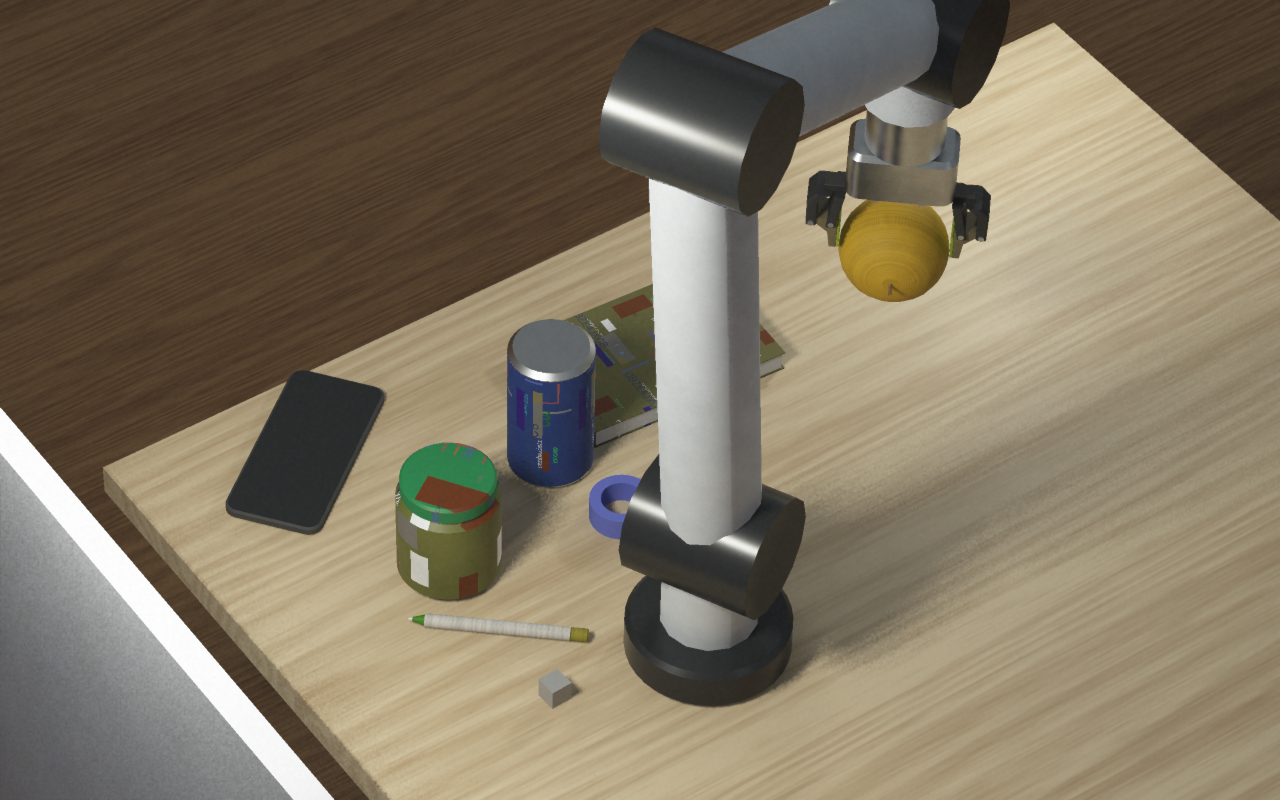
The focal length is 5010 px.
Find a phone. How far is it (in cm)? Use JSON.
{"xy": [305, 452], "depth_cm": 380.8}
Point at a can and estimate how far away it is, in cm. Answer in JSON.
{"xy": [550, 402], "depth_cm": 372.7}
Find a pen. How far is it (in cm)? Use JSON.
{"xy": [502, 627], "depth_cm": 368.5}
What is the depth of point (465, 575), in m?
3.692
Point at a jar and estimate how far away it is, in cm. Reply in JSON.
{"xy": [448, 521], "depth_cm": 365.2}
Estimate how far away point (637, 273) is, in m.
3.965
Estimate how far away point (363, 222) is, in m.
5.029
